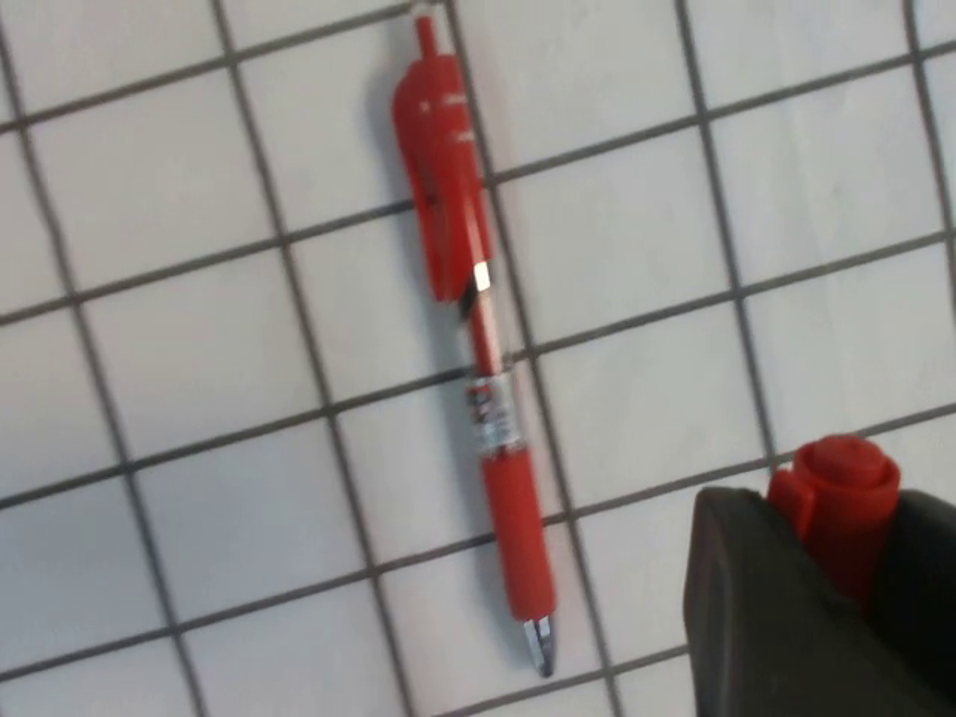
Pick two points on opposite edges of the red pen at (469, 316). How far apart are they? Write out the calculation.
Actual size ≈ 14.6 cm
Edges: (420, 60), (539, 672)
Size in the image = √((539 − 420)² + (672 − 60)²) = 623 px
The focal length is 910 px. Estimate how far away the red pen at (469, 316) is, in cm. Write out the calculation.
Distance = focal length × actual size / size in the image = 910 × 14.6 / 623 = 21.3 cm
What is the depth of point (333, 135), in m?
0.21
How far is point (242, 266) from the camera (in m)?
0.22
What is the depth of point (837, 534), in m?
0.11
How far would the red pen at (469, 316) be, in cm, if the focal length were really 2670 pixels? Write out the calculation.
Distance = focal length × actual size / size in the image = 2670 × 14.6 / 623 = 62.6 cm
